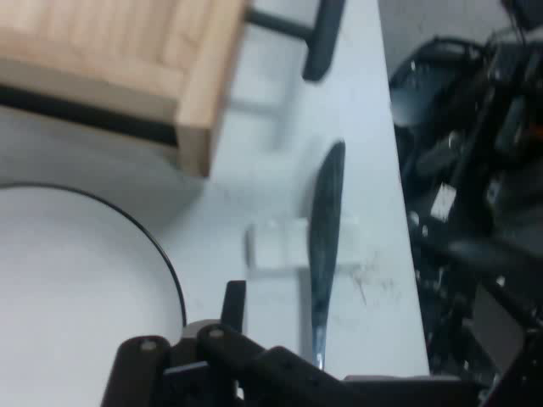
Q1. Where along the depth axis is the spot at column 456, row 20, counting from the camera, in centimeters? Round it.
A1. roughly 106 centimeters

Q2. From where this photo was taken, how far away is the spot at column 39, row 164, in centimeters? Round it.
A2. roughly 32 centimeters

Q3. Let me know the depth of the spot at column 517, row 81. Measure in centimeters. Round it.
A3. roughly 66 centimeters

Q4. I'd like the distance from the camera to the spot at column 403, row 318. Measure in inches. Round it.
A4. roughly 13 inches

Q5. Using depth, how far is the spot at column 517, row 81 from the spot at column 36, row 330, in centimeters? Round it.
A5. roughly 63 centimeters

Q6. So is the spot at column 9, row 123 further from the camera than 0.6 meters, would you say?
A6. no

